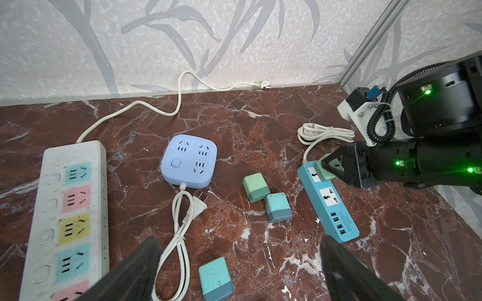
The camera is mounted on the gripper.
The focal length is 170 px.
To reach the blue power strip at (340, 227) starting at the long white power strip at (67, 251), which would be the wrong way to move in the image, right or left?
Options: right | left
Answer:
left
From the camera's spot, on which side of the long white power strip at (67, 251) should I tell someone to look for the plug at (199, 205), left or right?
Options: right | left
Answer:
right
Which direction, as seen by the camera, would carry the plug toward the blue power strip at (340, 227) rather than away from it: right or left?
Options: left | right
Answer:
right
